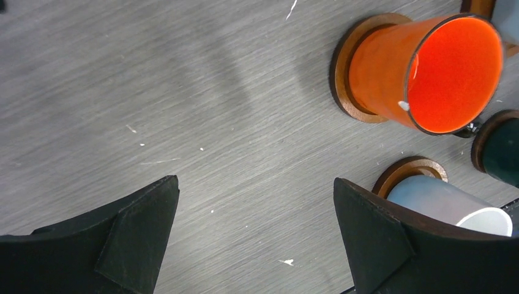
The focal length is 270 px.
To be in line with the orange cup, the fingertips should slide 16 cm to the right.
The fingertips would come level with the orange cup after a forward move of 14 cm.
